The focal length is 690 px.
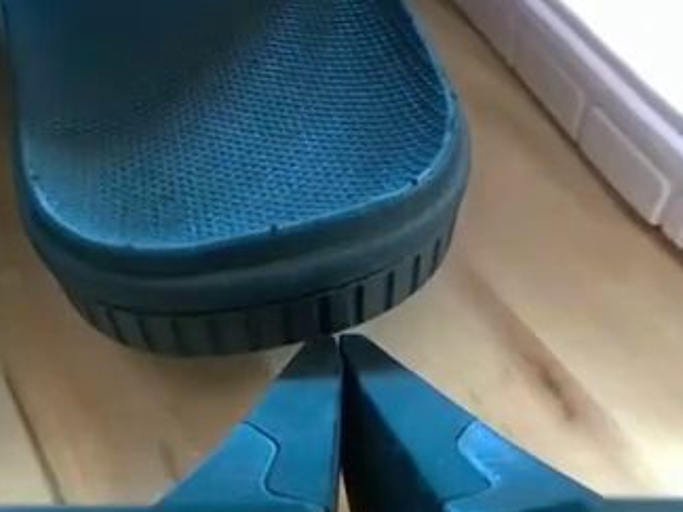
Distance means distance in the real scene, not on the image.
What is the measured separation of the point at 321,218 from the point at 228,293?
0.059ft

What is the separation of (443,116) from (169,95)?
0.047m

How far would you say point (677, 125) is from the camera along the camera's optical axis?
120 millimetres

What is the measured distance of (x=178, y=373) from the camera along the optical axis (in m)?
0.125

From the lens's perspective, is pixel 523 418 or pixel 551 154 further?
pixel 551 154

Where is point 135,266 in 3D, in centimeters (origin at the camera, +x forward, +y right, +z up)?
(10.0, -3.1, -0.2)

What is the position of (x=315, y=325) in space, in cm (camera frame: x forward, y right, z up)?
(10.9, -0.4, -1.1)

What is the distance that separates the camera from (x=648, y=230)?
0.139 metres

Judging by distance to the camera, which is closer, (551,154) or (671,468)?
(671,468)

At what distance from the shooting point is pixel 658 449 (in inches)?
4.59

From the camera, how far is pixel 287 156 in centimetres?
11.0

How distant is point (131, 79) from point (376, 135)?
46 mm

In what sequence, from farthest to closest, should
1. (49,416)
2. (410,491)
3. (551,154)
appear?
1. (551,154)
2. (49,416)
3. (410,491)

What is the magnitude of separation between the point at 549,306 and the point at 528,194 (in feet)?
0.084

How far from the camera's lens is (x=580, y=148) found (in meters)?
0.150

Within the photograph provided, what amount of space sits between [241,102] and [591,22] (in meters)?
0.067

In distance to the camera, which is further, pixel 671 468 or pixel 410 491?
pixel 671 468

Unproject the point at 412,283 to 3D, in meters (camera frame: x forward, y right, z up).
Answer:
(0.115, 0.011, -0.004)

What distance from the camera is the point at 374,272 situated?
108mm

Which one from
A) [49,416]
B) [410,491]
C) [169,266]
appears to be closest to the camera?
[410,491]

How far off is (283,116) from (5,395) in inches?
2.87

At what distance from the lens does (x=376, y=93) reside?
0.116 meters

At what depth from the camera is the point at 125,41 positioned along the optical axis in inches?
4.91
